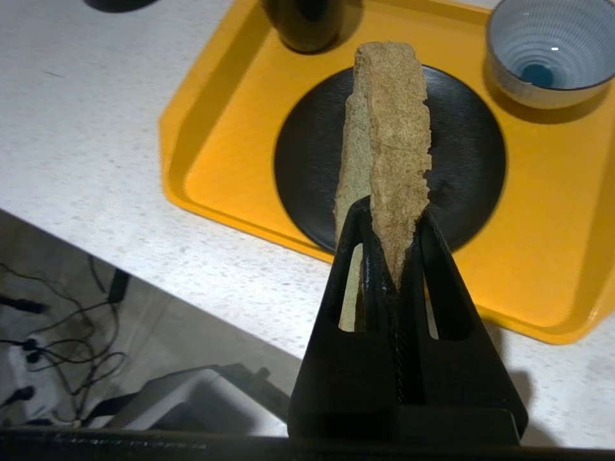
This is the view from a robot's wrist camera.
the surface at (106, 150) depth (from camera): 17.3 inches
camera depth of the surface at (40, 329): 51.6 inches
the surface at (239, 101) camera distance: 17.1 inches
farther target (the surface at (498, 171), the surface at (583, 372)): The surface at (498, 171)
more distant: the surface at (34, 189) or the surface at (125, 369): The surface at (125, 369)
